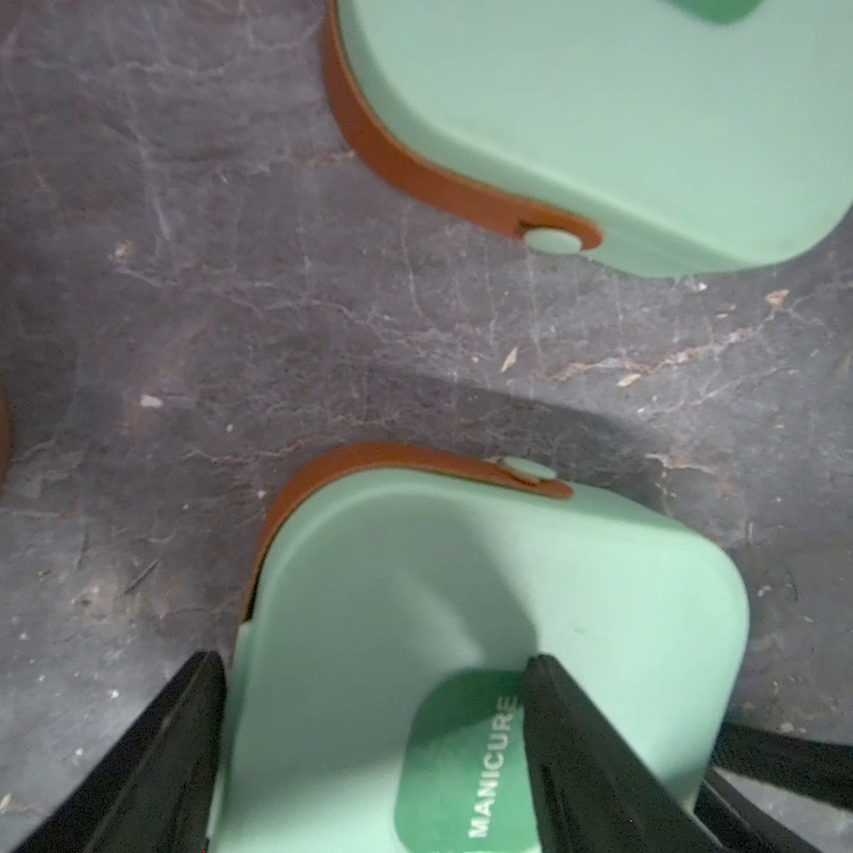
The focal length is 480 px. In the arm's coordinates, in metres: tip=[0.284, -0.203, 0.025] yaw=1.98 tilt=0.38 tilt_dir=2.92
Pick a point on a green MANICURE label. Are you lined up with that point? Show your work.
Green MANICURE label: at (449, 738)
Spot straight below the gripper: (368, 685)
Offset right in the image ≈ 0.014 m
Offset up in the image ≈ -0.007 m
Image right, in the arm's axes = (cos(yaw), sin(yaw)) = (cos(1.98), sin(1.98)) = (-0.398, 0.917)
Image up, in the arm's axes = (-sin(yaw), cos(yaw)) = (-0.917, -0.398)
Move = offset right · image right + offset up · image up = 0.014 · (-0.398, 0.917) + (-0.007) · (-0.917, -0.398) = (0.001, 0.016) m
New position = tip + move = (0.284, -0.203) + (0.001, 0.016) = (0.285, -0.187) m
Distance to move = √(0.001² + 0.016²) = 0.016 m
Lined up (within 0.02 m)? 0.016 < 0.02, so yes
